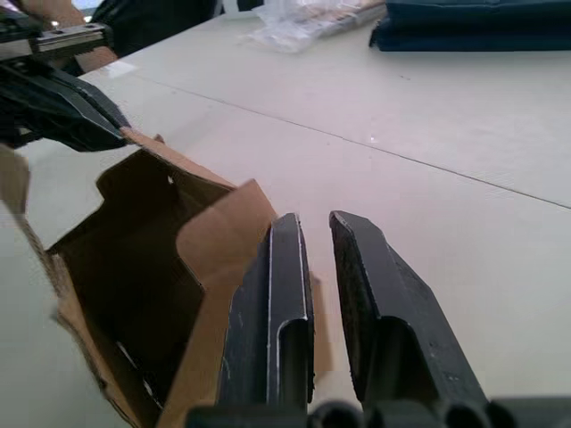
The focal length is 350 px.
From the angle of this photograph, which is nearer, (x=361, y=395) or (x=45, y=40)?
(x=361, y=395)

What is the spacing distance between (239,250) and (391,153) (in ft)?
0.655

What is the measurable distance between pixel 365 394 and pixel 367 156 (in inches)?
8.95

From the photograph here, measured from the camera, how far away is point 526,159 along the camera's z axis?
0.765ft

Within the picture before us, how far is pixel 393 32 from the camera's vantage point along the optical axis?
37.6 centimetres

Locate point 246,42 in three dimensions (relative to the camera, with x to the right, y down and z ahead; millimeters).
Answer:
(-63, -264, 541)

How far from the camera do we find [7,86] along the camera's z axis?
162 millimetres

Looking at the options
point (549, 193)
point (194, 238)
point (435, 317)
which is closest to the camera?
point (435, 317)

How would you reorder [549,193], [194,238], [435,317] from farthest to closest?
[549,193] > [194,238] > [435,317]

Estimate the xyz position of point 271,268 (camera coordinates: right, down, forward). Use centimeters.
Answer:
(-0.3, 1.2, 7.0)

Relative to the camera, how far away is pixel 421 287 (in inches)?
2.63

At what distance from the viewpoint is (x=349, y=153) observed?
11.14 inches

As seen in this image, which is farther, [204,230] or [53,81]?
[53,81]

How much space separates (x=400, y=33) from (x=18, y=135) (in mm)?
362

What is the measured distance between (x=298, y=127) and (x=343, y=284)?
270mm

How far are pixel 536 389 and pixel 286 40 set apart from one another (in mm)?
472

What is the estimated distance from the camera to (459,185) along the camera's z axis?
0.757ft

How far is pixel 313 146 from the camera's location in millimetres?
302

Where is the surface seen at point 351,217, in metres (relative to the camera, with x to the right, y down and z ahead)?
(0.016, 0.002, 0.087)

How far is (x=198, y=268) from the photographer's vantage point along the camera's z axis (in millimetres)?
102

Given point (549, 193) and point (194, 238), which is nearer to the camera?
point (194, 238)

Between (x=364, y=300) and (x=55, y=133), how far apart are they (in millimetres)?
171

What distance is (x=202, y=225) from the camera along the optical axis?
10.2cm
